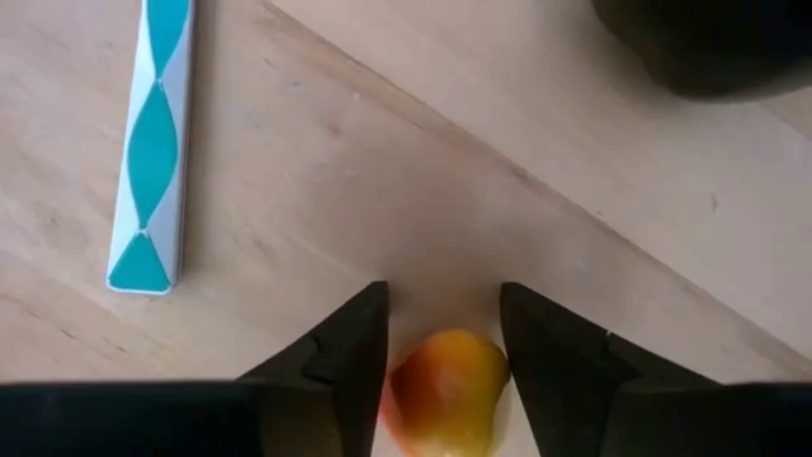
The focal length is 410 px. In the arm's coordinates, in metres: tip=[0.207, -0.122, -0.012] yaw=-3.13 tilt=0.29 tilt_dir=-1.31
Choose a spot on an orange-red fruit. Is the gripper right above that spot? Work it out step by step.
Orange-red fruit: pixel (444, 406)
Going straight down, the gripper lands at: (447, 303)
Offset right in the picture ~ -0.001 m
Offset up in the picture ~ -0.019 m
Picture right, in the arm's axes = (cos(yaw), sin(yaw)) = (cos(-3.13), sin(-3.13)) = (-1.000, -0.012)
Picture up, in the arm's axes = (-sin(yaw), cos(yaw)) = (0.012, -1.000)
Move = offset right * picture right + offset up * picture up = -0.001 * (-1.000, -0.012) + (-0.019) * (0.012, -1.000) = (0.001, 0.019) m
Goal = tip + move = (0.207, -0.122) + (0.001, 0.019) = (0.208, -0.103) m
Distance to move = sqrt(0.001**2 + 0.019**2) = 0.019 m
Lined up (within 0.02 m)? 0.019 < 0.02, so yes
